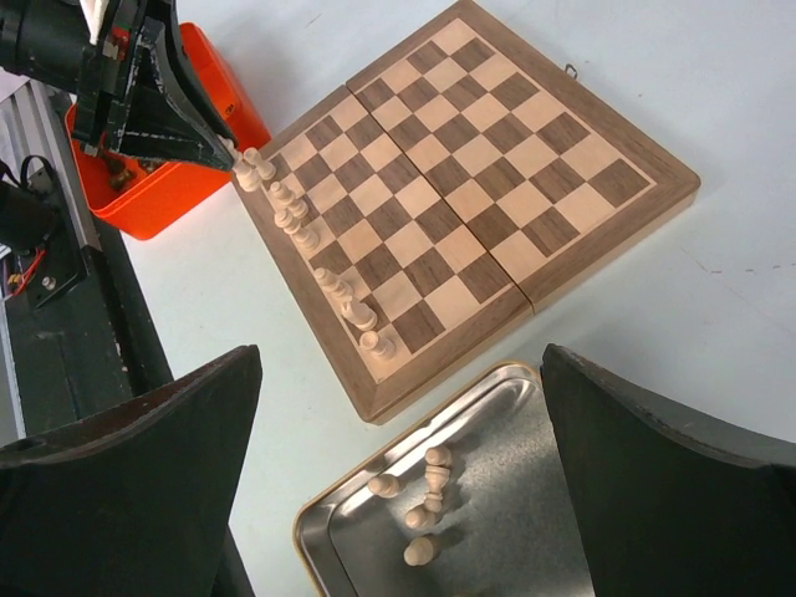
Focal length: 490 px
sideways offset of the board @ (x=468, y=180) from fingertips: 5 cm right
